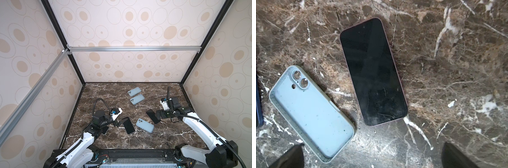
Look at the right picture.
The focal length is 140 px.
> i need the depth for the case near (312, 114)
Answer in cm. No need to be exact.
approx. 24 centimeters
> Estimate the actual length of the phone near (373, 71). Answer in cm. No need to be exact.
approx. 15 centimeters
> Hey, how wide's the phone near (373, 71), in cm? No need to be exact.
approx. 7 centimeters
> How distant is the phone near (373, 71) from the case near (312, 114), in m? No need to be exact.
approx. 0.12 meters
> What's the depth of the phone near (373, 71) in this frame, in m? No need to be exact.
approx. 0.22 meters
